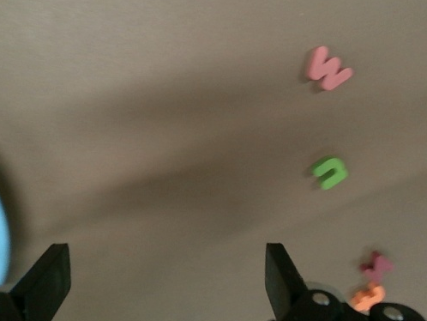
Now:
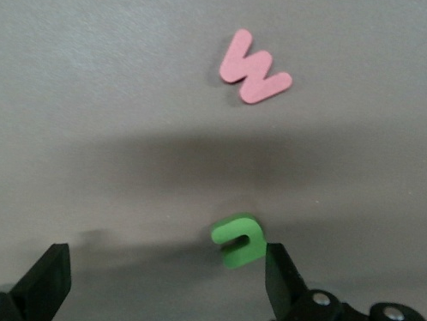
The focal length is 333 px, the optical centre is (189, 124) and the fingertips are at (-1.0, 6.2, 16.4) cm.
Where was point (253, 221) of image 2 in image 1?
[338, 159]
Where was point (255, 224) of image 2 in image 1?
[340, 160]
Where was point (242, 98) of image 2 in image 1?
[323, 87]
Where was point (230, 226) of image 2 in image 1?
[324, 164]
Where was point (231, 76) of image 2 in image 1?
[317, 76]
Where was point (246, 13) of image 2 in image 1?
[320, 34]
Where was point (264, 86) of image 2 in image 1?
[336, 78]
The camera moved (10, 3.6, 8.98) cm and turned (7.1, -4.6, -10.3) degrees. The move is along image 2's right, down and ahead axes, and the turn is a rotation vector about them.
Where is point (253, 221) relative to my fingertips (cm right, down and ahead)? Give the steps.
In image 1: (338, 159)
Lens distortion: small
Corrected for the turn = (338, 159) rotated by (-7.1, 4.6, 10.3) degrees = (363, 234)
Shift in x = 363 − 253 = 110 px
Pixels from centre = 363 − 189 = 174 px
Depth = (focal length × move right − pixels from centre × move ahead) / shift = (333 × 10 − 174 × 8.98) / 110 = (3330 − 1562.52) / 110 = 1767.48 / 110 = 16.1 cm
Right of the camera = (x − centre x) × depth / focal length = (253 − 189) × 16.1 / 333 = 3.1 cm
Down from the camera = (y − centre y) × depth / focal length = (221 − 124) × 16.1 / 333 = 4.7 cm
From the fingertips = (right, down, depth) − fingertips = (3.1, 4.7, 16.1) − (-1.0, 6.2, 16.4) = (4.1, -1.5, -0.3) cm
If I closed now, would that point be between the fingertips? maybe
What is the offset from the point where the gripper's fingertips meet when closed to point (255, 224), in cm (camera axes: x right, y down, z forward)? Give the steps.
In image 1: (340, 160)
Lens distortion: small
Corrected for the turn = (340, 160) rotated by (-7.1, 4.6, 10.3) degrees = (365, 236)
Shift in x = 365 − 255 = 110 px
Pixels from centre = 365 − 189 = 176 px
Depth = (focal length × move right − pixels from centre × move ahead) / shift = (333 × 10 − 176 × 8.98) / 110 = (3330 − 1580.48) / 110 = 1749.52 / 110 = 15.9 cm
Right of the camera = (x − centre x) × depth / focal length = (255 − 189) × 15.9 / 333 = 3.2 cm
Down from the camera = (y − centre y) × depth / focal length = (224 − 124) × 15.9 / 333 = 4.8 cm
From the fingertips = (right, down, depth) − fingertips = (3.2, 4.8, 15.9) − (-1.0, 6.2, 16.4) = (4.2, -1.4, -0.5) cm
If I closed now, would that point be between the fingertips? maybe
